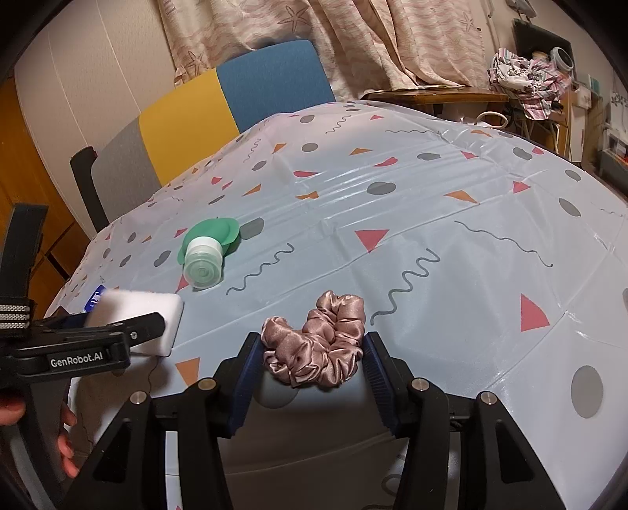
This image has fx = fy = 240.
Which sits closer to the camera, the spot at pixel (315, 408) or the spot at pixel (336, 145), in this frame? the spot at pixel (315, 408)
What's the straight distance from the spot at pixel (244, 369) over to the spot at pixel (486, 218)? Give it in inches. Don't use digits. eight inches
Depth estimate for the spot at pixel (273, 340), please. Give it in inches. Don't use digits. five inches
